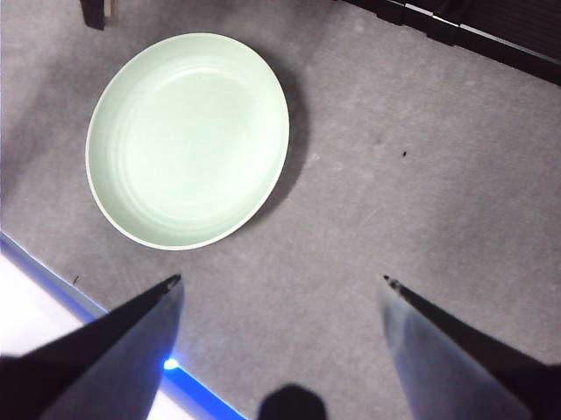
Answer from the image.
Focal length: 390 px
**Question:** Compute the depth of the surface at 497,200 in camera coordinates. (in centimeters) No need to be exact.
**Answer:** 30 centimeters

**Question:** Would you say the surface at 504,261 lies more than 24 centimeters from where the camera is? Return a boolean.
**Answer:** true

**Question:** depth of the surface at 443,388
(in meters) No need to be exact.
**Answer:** 0.09 meters

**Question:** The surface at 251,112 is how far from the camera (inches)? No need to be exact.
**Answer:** 14 inches

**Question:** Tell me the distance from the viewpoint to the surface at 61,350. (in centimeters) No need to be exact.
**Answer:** 8 centimeters

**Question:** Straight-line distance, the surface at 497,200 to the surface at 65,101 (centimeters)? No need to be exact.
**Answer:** 43 centimeters

